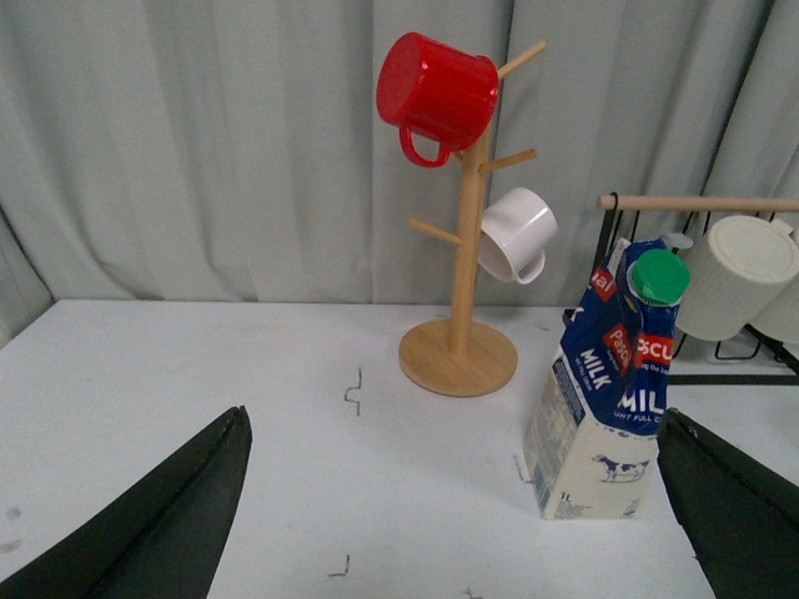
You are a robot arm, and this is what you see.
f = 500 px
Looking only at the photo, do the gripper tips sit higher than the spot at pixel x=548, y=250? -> no
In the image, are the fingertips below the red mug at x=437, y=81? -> yes
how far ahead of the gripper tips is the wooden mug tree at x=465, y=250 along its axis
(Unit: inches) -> 13.5 in
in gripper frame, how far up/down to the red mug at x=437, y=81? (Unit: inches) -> 1.3 in up
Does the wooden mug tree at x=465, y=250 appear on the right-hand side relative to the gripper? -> yes
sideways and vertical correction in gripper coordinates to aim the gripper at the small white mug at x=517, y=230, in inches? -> 3.9 in to the right, then 3.8 in down
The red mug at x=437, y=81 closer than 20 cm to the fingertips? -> no
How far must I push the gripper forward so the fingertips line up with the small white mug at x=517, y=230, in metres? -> 0.351 m
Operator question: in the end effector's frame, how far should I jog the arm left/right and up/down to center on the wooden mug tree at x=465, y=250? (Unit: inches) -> 2.0 in to the right, then 4.5 in down
